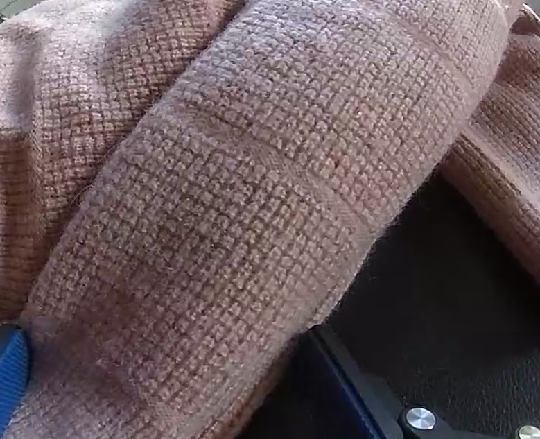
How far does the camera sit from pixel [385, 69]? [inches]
From the lens, pixel [385, 69] is about 3.9 inches away.

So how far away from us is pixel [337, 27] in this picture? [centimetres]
From the lens, pixel [337, 27] is about 10.2 centimetres away.

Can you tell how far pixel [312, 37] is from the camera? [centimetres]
Pixel [312, 37] has a depth from the camera of 10.1 centimetres.

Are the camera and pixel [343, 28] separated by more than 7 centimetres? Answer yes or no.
yes

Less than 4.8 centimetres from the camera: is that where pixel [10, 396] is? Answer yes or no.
no

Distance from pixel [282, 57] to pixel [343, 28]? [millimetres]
distance from pixel [343, 28] to pixel [282, 57] is roughly 19 millimetres

